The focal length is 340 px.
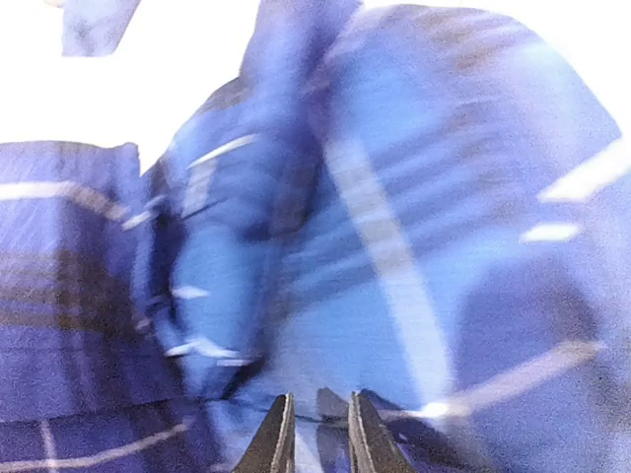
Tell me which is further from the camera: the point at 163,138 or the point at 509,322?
the point at 163,138

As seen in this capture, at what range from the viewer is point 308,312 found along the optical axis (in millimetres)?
118

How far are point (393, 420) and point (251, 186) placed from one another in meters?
0.09

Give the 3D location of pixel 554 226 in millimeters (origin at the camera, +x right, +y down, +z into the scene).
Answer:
(64, -3, 75)

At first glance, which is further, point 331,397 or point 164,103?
point 164,103

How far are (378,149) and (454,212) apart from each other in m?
0.03

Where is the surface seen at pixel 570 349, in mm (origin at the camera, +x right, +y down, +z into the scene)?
(67, 30, 68)

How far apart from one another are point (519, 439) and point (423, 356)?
3.9cm

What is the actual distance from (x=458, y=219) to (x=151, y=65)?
284mm

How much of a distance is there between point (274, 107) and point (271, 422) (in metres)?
0.10

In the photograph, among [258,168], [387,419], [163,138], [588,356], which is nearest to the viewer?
[588,356]

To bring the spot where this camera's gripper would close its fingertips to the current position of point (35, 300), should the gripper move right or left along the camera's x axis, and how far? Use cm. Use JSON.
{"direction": "left", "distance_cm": 11.9}

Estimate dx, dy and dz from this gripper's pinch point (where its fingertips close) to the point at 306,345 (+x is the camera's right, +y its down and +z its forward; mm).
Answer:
(-5, -13, 23)

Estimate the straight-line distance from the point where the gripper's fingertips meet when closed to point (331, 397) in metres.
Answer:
0.01

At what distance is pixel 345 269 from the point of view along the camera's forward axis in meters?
0.11

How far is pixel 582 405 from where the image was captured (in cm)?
6.2

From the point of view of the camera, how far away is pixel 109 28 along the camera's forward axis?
0.995 feet

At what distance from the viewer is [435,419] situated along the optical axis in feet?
0.28

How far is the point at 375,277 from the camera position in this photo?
4.13 inches

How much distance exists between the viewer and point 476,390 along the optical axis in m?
0.08

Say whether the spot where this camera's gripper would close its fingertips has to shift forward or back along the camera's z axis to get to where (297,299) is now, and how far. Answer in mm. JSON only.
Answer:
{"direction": "forward", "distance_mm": 28}

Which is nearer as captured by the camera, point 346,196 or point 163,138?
point 346,196

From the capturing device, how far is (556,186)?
0.07 m

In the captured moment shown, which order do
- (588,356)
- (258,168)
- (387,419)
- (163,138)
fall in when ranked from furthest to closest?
(163,138), (258,168), (387,419), (588,356)

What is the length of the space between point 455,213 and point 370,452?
0.07 m

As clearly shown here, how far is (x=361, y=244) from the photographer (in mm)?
110

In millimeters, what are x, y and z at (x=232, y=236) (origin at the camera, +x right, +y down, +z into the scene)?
(-30, 0, 117)
